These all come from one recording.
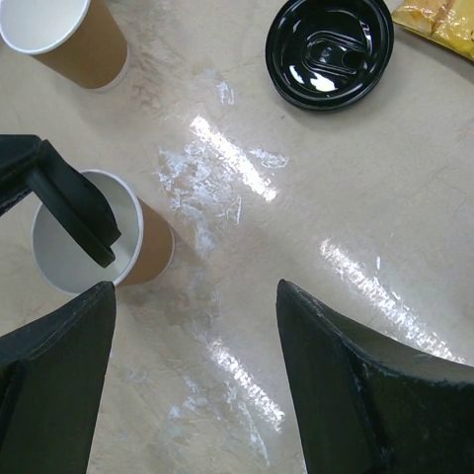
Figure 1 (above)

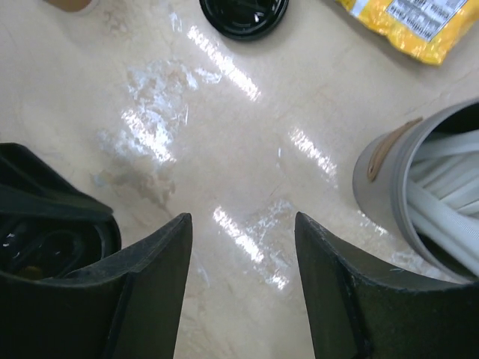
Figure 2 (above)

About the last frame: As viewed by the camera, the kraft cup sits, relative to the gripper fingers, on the right.
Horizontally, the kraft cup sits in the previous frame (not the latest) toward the left.
